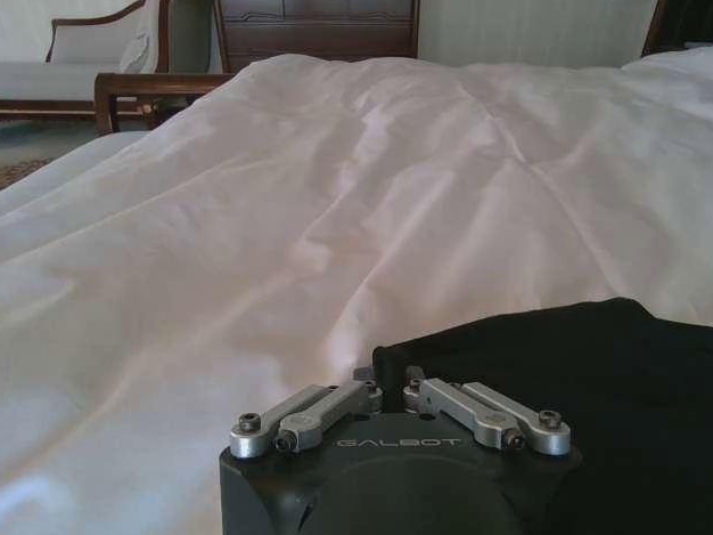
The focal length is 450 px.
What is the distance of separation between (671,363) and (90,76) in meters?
3.07

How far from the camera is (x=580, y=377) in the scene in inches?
8.78

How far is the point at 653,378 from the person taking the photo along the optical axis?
0.22m

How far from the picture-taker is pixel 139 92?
130.4 centimetres

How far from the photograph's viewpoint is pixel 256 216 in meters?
0.39

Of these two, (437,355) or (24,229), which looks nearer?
(437,355)

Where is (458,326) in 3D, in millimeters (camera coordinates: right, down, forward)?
(58, 34, 256)

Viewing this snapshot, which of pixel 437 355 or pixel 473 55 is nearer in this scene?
pixel 437 355

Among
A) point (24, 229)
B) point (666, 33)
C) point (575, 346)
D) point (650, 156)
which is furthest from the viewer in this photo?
point (666, 33)

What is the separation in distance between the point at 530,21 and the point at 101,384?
3.46 m

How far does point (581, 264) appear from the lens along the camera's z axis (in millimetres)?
314

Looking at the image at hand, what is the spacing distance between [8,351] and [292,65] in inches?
41.28

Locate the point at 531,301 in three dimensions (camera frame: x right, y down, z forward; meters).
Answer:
(0.110, 0.022, 0.281)

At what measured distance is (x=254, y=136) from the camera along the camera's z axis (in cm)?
57.0

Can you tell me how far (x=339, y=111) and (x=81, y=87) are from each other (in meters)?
2.43

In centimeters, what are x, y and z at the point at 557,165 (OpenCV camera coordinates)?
(21.8, -11.0, 48.5)

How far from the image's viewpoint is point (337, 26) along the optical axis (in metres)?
2.55

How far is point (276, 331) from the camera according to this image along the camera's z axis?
26.1cm

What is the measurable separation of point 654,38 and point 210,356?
11.963 feet

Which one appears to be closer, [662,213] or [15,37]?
[662,213]

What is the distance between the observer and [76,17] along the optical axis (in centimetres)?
295.3

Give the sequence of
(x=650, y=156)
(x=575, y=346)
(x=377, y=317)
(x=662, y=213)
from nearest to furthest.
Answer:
(x=575, y=346), (x=377, y=317), (x=662, y=213), (x=650, y=156)

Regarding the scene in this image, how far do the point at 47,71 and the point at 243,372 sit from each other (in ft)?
10.76
